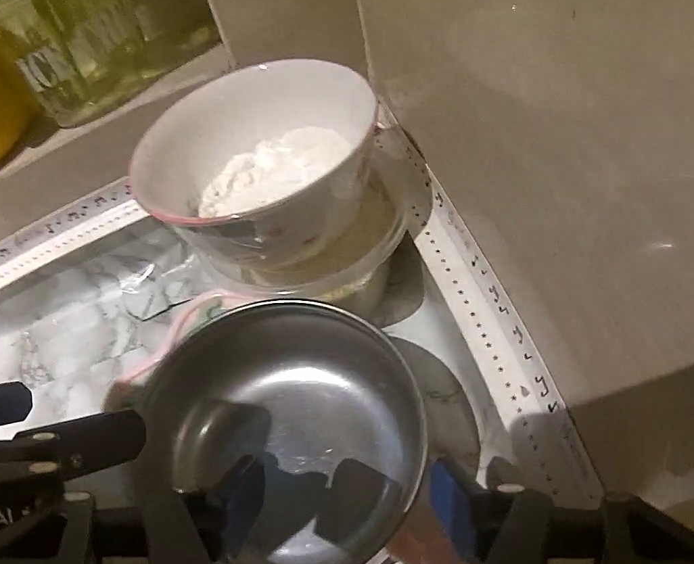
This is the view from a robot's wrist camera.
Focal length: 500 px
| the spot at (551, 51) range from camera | 0.109 m |
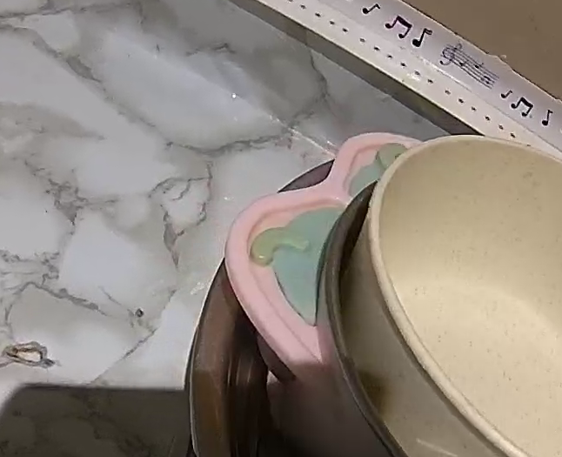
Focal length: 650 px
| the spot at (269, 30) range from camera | 0.260 m |
